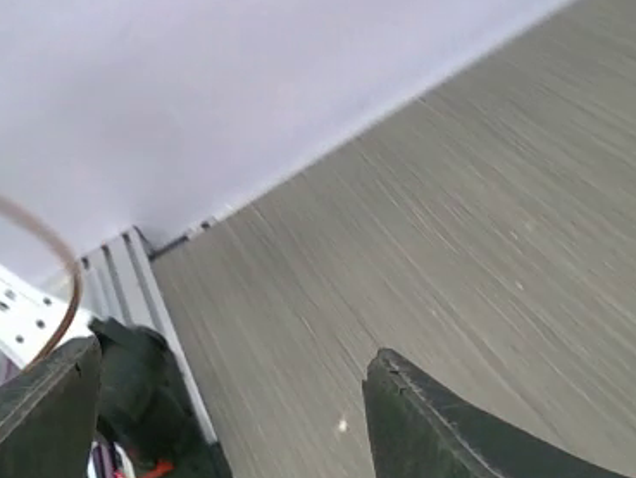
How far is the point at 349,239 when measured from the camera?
682mm

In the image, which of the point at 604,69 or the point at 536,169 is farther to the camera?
the point at 604,69

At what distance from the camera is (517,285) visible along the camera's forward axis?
578 mm

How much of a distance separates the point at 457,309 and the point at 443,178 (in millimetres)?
161

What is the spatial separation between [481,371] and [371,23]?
17.25 inches

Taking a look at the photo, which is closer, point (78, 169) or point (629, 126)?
point (629, 126)

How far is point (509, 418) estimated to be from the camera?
504mm

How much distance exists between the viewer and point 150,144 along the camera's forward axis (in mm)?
764

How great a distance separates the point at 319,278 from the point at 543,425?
0.250 meters

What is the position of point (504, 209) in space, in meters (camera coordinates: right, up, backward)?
(0.167, 0.026, -0.638)

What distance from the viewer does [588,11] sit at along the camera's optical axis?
30.96 inches

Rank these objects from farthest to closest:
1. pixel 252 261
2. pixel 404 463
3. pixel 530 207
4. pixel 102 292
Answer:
pixel 102 292 > pixel 252 261 > pixel 530 207 > pixel 404 463

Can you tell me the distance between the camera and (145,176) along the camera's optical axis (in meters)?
0.784

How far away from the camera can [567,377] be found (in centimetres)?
51.1

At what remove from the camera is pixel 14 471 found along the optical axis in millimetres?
88

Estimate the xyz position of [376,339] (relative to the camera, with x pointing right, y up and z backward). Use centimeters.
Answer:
(5.0, -8.7, -59.0)

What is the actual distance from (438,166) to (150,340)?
1.148 ft

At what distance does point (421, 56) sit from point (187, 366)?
18.60 inches

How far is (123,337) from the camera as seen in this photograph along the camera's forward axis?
49.6cm

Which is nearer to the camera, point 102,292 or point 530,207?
point 530,207

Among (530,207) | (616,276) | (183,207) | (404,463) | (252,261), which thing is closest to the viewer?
(404,463)

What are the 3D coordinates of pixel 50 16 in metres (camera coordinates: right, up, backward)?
(-0.260, 0.217, -0.642)

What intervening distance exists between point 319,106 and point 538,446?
0.759 meters
